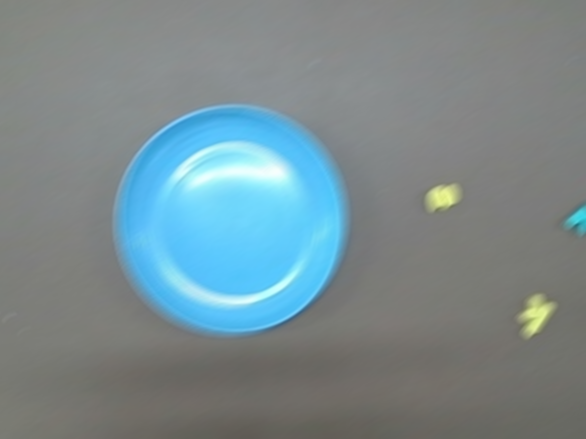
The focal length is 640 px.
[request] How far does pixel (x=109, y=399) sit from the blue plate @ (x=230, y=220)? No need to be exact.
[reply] 20 centimeters
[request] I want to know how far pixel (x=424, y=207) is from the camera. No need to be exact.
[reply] 58 centimeters
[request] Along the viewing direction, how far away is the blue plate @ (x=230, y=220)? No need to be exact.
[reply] 57 centimeters
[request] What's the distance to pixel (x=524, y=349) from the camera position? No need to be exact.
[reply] 59 centimeters
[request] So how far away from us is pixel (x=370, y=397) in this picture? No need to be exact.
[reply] 58 centimeters
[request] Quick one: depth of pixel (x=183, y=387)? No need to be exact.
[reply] 57 centimeters
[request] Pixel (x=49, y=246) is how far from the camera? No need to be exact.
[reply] 57 centimeters
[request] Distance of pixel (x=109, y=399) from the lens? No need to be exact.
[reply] 57 centimeters
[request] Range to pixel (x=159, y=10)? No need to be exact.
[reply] 57 centimeters
